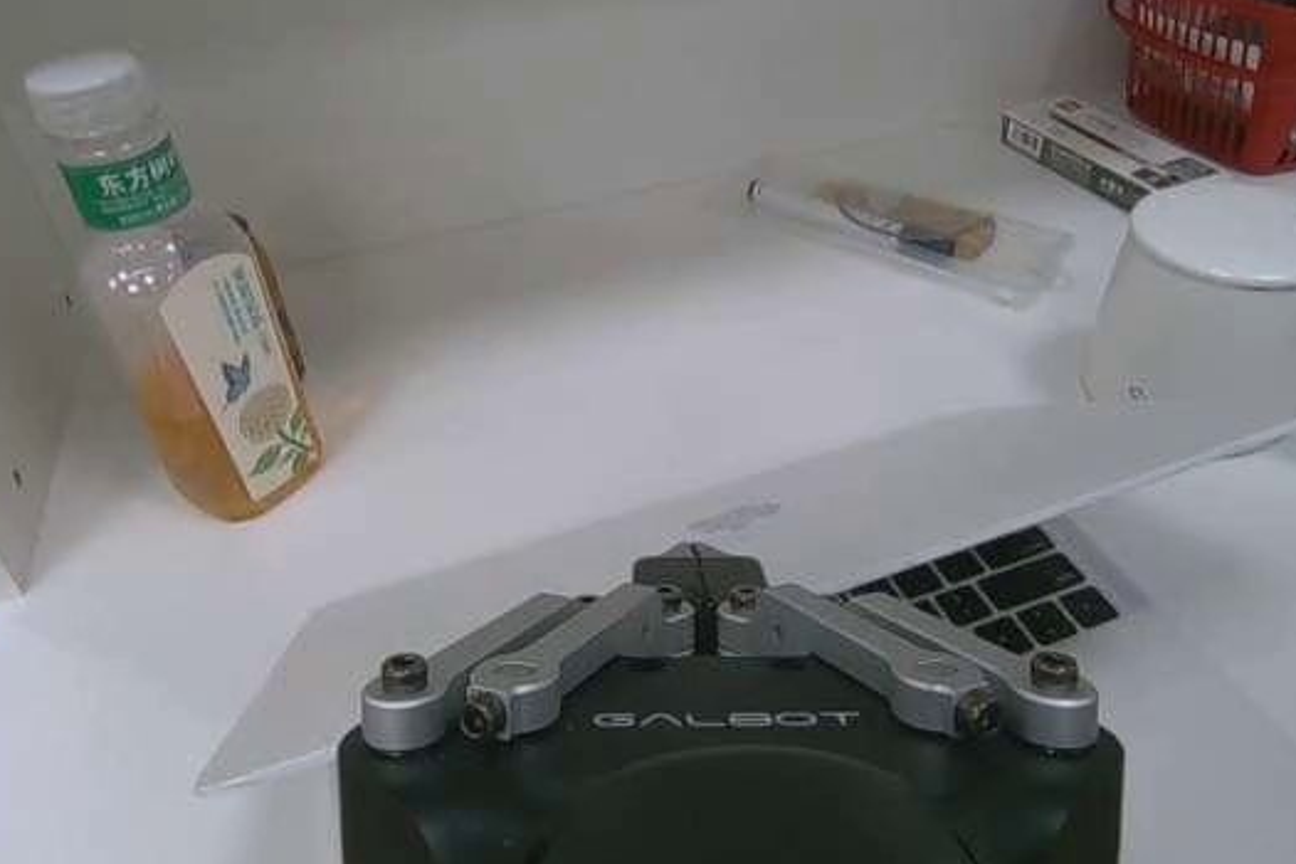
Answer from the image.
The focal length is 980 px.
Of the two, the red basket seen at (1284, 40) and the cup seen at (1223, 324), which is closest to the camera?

cup

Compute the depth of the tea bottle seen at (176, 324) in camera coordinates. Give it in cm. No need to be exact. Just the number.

38

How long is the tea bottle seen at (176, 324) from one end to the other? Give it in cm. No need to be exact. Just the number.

20

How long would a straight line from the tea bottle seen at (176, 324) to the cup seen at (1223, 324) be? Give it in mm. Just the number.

421

